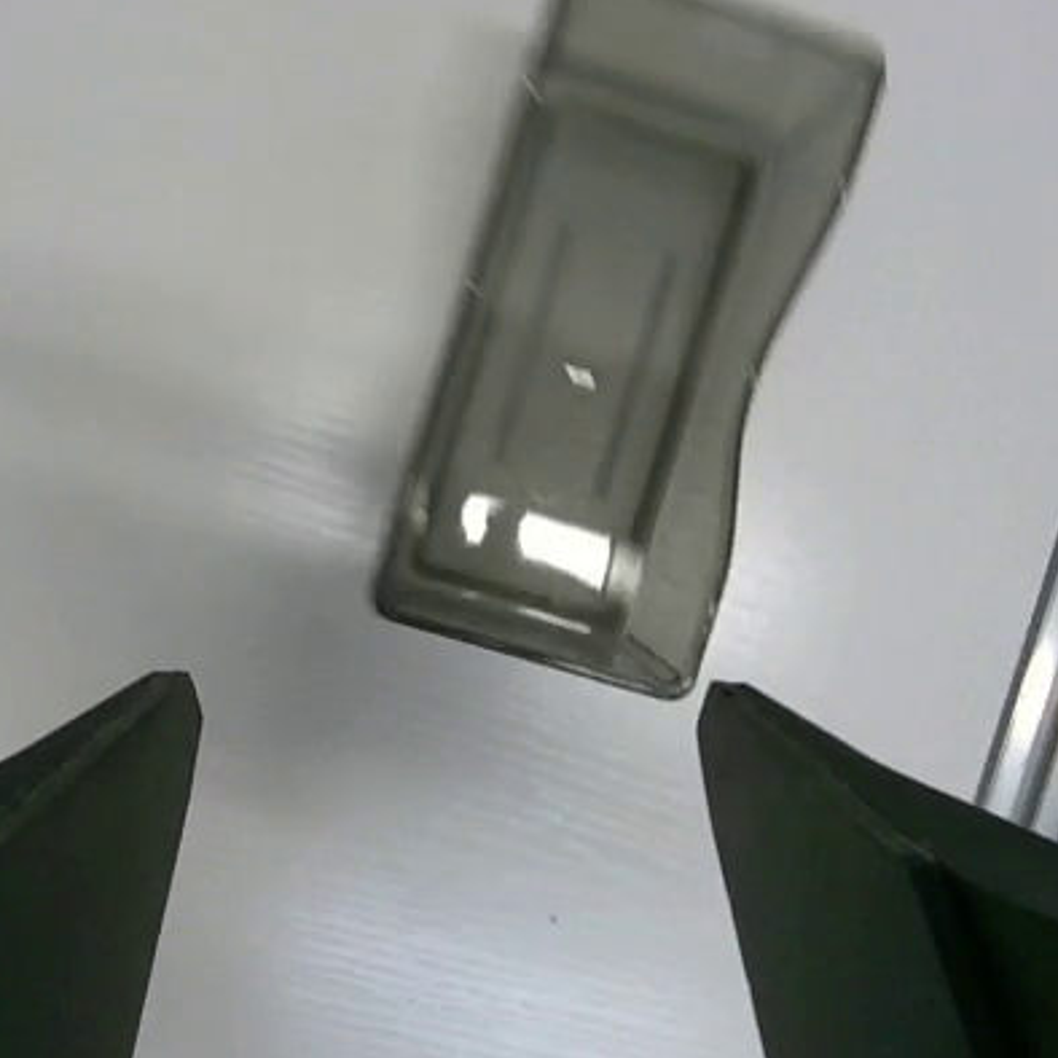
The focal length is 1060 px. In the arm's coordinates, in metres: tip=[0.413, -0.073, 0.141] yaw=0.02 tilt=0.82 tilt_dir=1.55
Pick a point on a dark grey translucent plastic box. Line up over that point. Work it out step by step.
Dark grey translucent plastic box: at (694, 119)
Where the gripper would land: (421, 614)
Offset right in the picture: about 0.078 m
Offset up in the picture: about 0.139 m
Picture right, in the arm's axes = (cos(yaw), sin(yaw)) = (cos(0.02), sin(0.02)) = (1.000, 0.020)
Picture up, in the arm's axes = (-sin(yaw), cos(yaw)) = (-0.020, 1.000)
Move = offset right * picture right + offset up * picture up = 0.078 * (1.000, 0.020) + 0.139 * (-0.020, 1.000) = (0.075, 0.141) m
Goal = tip + move = (0.413, -0.073) + (0.075, 0.141) = (0.488, 0.068) m
Length of the move = sqrt(0.075^2 + 0.141^2) = 0.160 m
Lined up already (within 0.02 m)? 0.160 >= 0.02, so no
